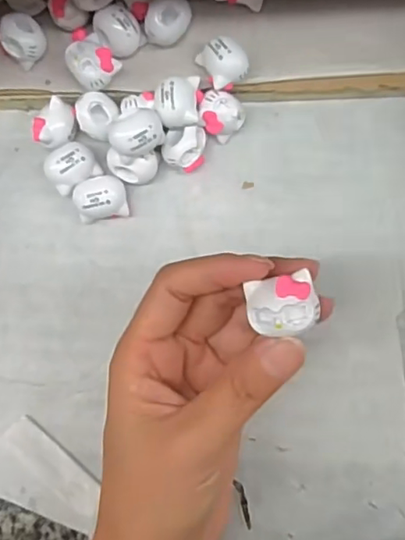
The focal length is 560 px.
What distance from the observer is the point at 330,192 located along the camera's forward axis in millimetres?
285

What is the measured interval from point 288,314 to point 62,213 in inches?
5.74

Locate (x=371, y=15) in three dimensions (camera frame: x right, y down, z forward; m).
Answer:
(0.088, -0.133, 0.280)

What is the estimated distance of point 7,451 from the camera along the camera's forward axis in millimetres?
277

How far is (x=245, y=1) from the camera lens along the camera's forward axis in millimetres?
275

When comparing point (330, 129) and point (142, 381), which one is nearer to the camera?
point (142, 381)

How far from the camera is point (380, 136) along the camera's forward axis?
28.5 cm

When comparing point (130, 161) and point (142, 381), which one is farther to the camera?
point (130, 161)

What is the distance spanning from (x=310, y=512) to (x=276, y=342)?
11.9cm

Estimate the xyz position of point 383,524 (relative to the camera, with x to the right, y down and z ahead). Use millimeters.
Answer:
(84, 116, 274)

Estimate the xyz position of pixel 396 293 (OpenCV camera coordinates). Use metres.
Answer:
(0.095, 0.011, 0.278)

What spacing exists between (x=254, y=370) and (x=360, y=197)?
12.7cm

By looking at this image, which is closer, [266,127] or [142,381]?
[142,381]

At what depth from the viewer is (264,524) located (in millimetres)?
275

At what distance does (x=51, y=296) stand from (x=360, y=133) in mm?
179

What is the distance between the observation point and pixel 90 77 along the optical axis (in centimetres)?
26.5

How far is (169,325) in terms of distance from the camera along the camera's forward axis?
0.713 ft

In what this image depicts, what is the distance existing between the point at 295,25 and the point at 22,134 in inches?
6.12

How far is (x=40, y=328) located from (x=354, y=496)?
169mm

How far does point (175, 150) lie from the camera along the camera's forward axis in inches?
10.75

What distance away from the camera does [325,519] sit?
0.275 meters
